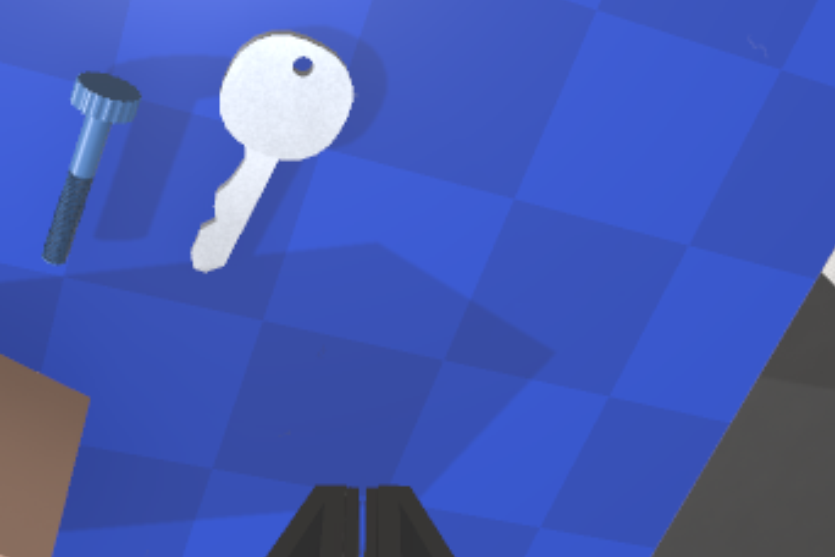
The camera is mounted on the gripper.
left/right shift for the bolt - 2 inches left
gripper translation to the key - 1 inch left, 2 inches up, 2 inches forward
measured depth of the bolt - 7 inches
